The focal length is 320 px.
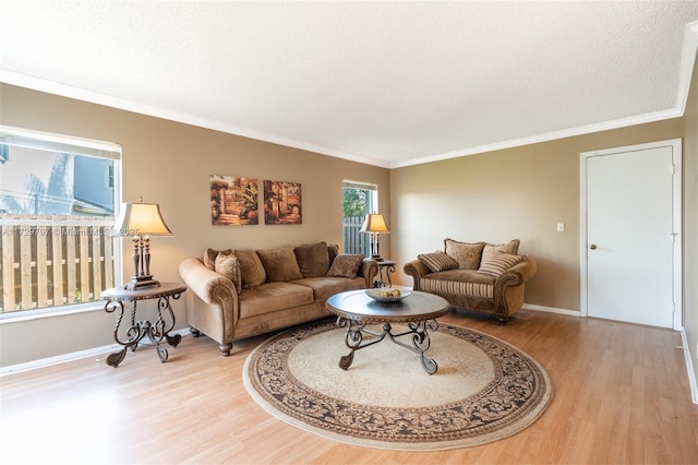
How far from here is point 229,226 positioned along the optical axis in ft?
12.7

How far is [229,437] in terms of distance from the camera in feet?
5.76

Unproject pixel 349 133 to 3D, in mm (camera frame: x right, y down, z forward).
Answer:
(7, -1272, 4137)

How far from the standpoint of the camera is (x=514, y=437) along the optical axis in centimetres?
172

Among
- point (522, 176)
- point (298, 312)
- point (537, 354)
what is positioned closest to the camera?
point (537, 354)

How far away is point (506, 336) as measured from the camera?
3.31 m

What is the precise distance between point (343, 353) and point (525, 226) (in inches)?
125

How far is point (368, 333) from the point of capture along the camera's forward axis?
329cm

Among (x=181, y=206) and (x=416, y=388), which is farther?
(x=181, y=206)

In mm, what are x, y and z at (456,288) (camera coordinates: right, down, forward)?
(1323, 692, 3955)

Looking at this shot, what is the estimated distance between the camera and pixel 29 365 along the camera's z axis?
2.59 metres

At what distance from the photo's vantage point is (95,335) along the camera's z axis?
2.93 meters

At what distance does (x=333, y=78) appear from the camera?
8.55ft

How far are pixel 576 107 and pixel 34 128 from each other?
4.99m

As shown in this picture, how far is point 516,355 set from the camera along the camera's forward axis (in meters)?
2.80

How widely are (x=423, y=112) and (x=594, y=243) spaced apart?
8.78ft

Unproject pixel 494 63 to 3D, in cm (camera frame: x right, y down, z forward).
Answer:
(108, -125, 238)

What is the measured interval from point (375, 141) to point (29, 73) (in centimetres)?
349

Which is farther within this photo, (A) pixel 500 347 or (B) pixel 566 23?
(A) pixel 500 347

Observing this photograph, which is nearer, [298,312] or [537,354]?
[537,354]

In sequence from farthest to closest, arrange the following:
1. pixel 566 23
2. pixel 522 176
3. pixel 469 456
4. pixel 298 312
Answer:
pixel 522 176, pixel 298 312, pixel 566 23, pixel 469 456

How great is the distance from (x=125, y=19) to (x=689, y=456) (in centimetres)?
379

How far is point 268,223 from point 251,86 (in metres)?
1.86
